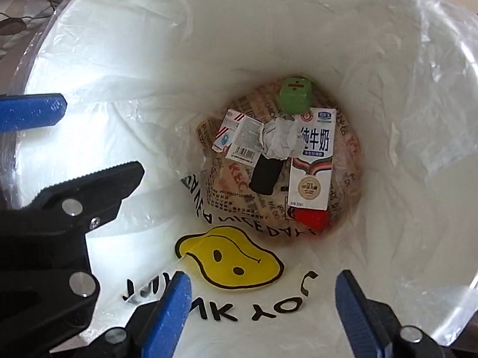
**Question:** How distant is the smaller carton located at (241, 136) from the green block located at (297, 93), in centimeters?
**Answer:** 7.9

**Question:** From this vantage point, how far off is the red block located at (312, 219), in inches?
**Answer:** 13.8

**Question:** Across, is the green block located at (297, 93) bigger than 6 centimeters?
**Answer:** no

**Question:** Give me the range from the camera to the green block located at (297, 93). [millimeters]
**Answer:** 310

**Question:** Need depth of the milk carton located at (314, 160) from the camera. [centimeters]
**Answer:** 33.5

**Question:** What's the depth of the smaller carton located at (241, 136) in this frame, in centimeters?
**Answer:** 33.0

